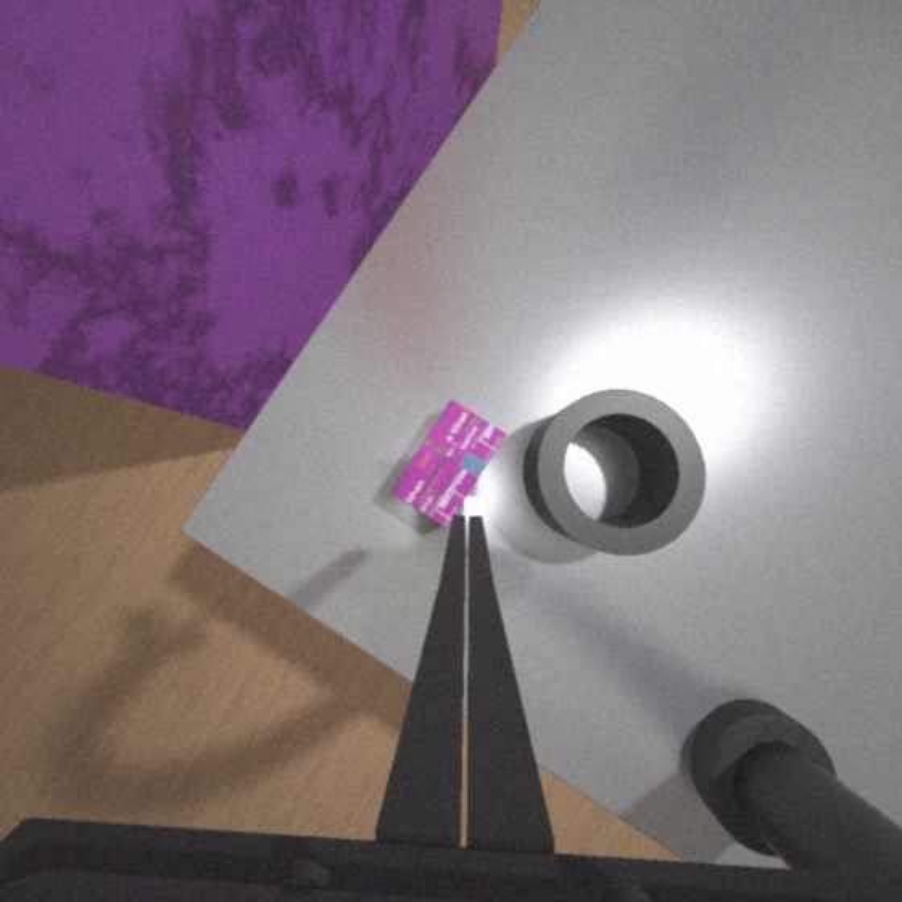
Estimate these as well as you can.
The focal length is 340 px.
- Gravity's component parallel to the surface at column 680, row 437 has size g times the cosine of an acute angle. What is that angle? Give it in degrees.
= 89
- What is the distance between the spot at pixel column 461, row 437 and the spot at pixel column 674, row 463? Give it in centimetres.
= 14
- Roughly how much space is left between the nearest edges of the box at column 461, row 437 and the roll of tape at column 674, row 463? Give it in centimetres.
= 2
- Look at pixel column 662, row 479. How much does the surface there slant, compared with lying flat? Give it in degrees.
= 90
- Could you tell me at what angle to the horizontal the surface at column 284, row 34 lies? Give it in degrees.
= 90
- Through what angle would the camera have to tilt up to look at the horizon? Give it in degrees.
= 84
